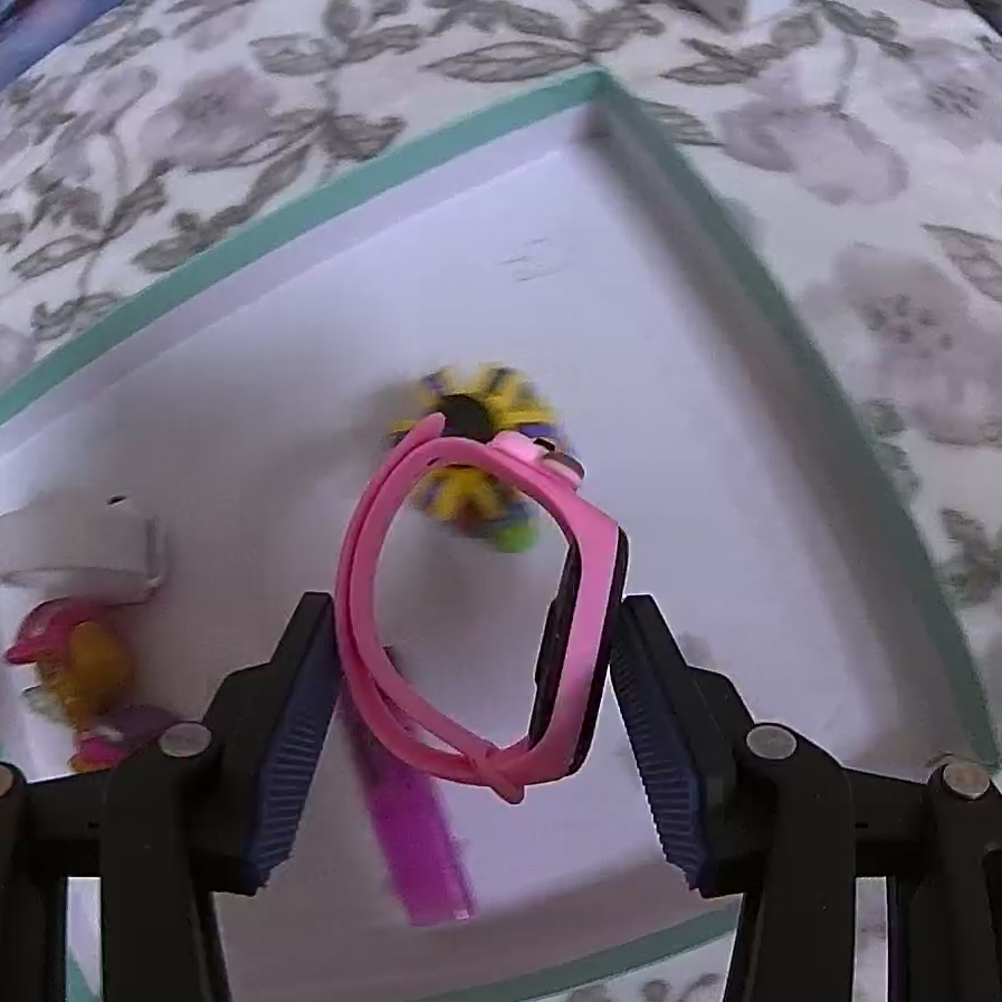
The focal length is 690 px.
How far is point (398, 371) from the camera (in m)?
0.210
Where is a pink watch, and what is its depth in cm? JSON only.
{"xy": [571, 657], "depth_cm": 10.5}
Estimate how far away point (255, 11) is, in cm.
29.2
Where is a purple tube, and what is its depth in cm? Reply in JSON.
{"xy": [403, 803], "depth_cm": 16.2}
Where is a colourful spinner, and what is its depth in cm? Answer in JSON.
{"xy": [497, 400], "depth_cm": 15.4}
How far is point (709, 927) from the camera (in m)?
0.124
